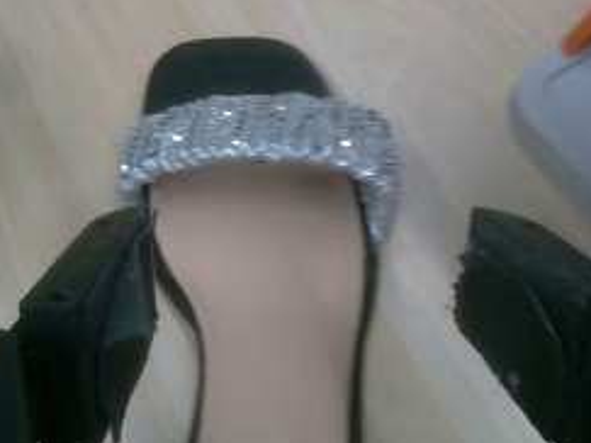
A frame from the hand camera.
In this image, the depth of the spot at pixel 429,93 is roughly 0.21 metres.
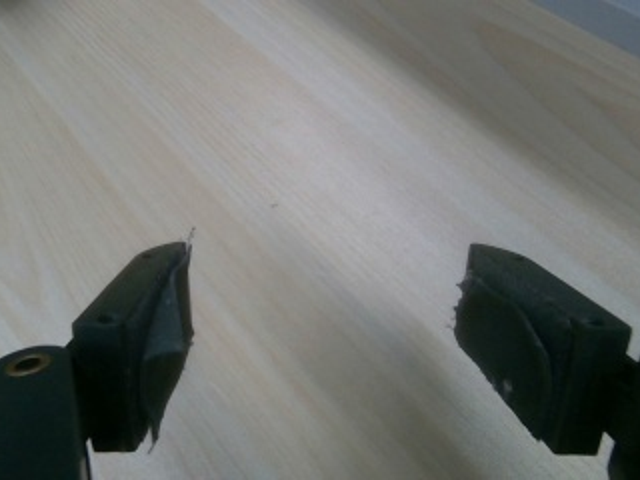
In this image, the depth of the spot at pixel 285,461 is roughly 0.13 metres.
